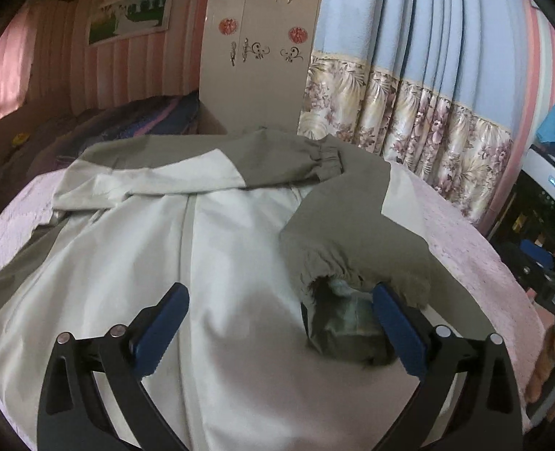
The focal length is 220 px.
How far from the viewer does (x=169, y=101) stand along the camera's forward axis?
202.7 centimetres

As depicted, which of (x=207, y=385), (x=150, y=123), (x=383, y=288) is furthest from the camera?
(x=150, y=123)

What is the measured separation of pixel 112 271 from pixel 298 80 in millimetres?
2654

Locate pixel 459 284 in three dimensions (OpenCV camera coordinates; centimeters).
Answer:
(25.0, 8.3, 22.5)

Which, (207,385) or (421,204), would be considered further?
(421,204)

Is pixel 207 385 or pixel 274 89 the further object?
pixel 274 89

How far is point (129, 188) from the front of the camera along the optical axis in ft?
0.892

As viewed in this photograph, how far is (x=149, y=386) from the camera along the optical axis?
114 mm

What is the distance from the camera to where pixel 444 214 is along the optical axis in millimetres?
367

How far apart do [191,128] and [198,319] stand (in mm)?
1632

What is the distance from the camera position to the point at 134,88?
2166 mm

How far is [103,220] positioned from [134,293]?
146 millimetres

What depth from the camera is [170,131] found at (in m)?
1.202

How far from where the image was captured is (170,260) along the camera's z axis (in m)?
0.213

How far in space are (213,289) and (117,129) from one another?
168.1 cm

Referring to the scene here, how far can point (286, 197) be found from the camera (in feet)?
1.055

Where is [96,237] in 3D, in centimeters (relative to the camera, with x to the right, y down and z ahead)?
(-23.4, 1.6, 21.9)

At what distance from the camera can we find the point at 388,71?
1.328 ft

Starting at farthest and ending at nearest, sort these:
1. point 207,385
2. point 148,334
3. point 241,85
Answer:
1. point 241,85
2. point 207,385
3. point 148,334

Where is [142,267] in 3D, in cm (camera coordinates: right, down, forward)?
(-14.0, 4.4, 20.1)

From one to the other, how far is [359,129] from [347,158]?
23.5cm

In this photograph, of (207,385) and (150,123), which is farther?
(150,123)

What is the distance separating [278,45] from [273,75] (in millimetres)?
374
